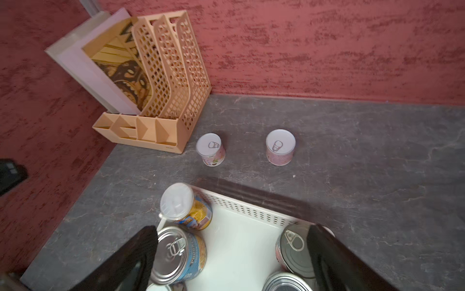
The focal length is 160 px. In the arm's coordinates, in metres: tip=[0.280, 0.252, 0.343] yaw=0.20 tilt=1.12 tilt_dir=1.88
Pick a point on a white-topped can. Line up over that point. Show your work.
White-topped can: at (280, 138)
Spot straight below the gripper: (262, 264)
Gap right in the image ≈ 0.078 m
Gap up in the image ≈ 0.257 m
Image right, in the arm's axes = (cos(yaw), sin(yaw)) = (cos(0.20), sin(0.20)) = (0.980, 0.199)
Image up, in the arm's axes = (-sin(yaw), cos(yaw)) = (-0.199, 0.980)
Move = gap right × image right + gap up × image up = 0.078 × (0.980, 0.199) + 0.257 × (-0.199, 0.980) = (0.025, 0.267) m
Target = tip + move = (0.280, 0.252) + (0.025, 0.267) = (0.305, 0.519) m
Distance to move = √(0.025² + 0.267²) = 0.268 m
Lined up already (within 0.02 m)? 0.268 ≥ 0.02, so no
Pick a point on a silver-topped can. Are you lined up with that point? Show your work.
Silver-topped can: at (180, 260)
Spot straight below the gripper: (262, 264)
Gap right in the image ≈ -0.140 m
Gap up in the image ≈ 0.001 m
Image right, in the arm's axes = (cos(yaw), sin(yaw)) = (cos(0.20), sin(0.20)) = (0.980, 0.199)
Image up, in the arm's axes = (-sin(yaw), cos(yaw)) = (-0.199, 0.980)
Move = gap right × image right + gap up × image up = -0.140 × (0.980, 0.199) + 0.001 × (-0.199, 0.980) = (-0.137, -0.027) m
Target = tip + move = (0.280, 0.252) + (-0.137, -0.027) = (0.143, 0.225) m
Distance to move = √((-0.137)² + (-0.027)²) = 0.140 m
Lined up (within 0.02 m)? 0.140 ≥ 0.02, so no
